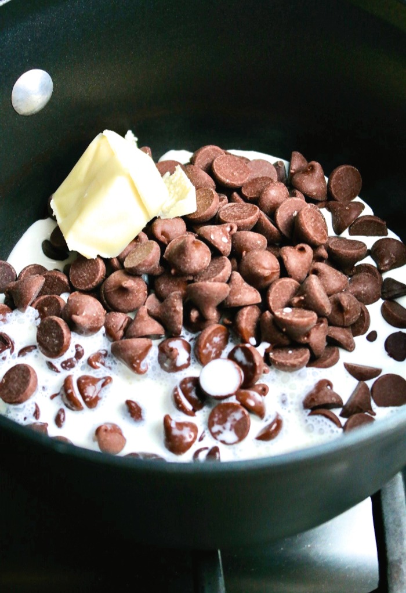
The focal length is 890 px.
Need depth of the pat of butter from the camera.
Approx. 24.8 cm
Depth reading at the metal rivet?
Approx. 25.3 cm
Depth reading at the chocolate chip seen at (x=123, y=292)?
Approx. 24.8 cm
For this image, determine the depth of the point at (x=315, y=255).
Approx. 25.6 cm
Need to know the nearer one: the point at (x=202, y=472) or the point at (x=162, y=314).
The point at (x=202, y=472)
